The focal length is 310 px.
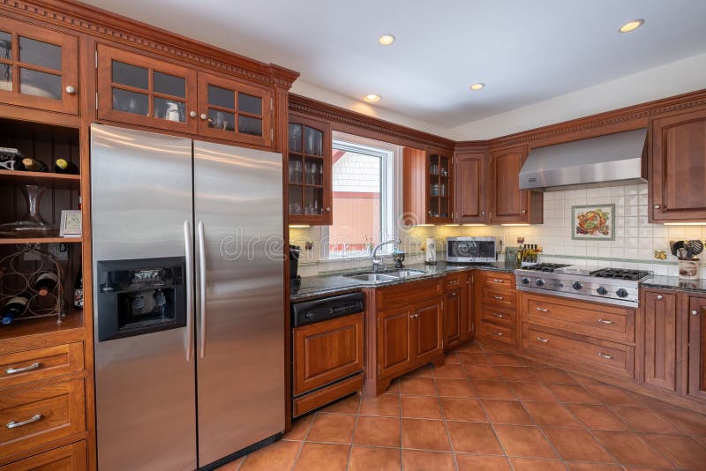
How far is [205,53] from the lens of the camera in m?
1.70

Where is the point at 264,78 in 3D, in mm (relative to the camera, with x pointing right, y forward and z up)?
(-552, 1914, 976)

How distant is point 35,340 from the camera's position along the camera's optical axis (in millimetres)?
1354

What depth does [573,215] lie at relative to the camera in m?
3.34

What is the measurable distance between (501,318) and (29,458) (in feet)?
11.9

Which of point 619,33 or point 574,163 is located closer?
point 619,33

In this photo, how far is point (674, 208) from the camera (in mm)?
2488

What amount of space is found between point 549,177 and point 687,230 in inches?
45.4

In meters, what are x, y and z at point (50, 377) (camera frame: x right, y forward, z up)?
(-1.35, 1.37, -0.64)

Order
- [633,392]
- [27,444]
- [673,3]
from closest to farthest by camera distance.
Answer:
[27,444], [673,3], [633,392]

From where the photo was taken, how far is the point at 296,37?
220 centimetres

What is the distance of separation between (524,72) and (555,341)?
98.8 inches

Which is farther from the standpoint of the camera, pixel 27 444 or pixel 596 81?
pixel 596 81

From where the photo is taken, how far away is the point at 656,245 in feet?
9.23

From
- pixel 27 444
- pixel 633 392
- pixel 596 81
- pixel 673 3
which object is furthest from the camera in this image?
pixel 596 81

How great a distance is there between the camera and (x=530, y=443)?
1916 mm

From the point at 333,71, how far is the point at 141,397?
266cm

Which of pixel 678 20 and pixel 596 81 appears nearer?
pixel 678 20

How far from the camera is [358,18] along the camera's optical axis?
1992mm

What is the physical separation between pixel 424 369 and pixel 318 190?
1966 mm

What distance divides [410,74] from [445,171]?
141 cm

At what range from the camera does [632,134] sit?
2691 millimetres

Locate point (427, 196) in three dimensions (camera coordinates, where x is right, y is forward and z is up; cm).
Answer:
(87, 357, 46)
